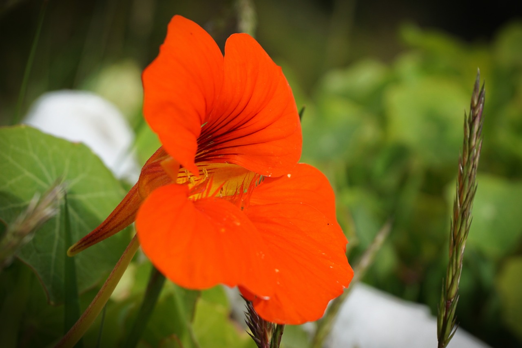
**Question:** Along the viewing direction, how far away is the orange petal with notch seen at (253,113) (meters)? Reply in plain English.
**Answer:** Looking through the camera, the orange petal with notch seen at (253,113) is about 0.107 m away.

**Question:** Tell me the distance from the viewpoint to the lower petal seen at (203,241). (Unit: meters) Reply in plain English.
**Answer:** From where the picture was taken, the lower petal seen at (203,241) is about 0.088 m away.

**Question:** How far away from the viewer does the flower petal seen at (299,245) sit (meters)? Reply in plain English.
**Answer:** The camera is separated from the flower petal seen at (299,245) by 0.099 m.

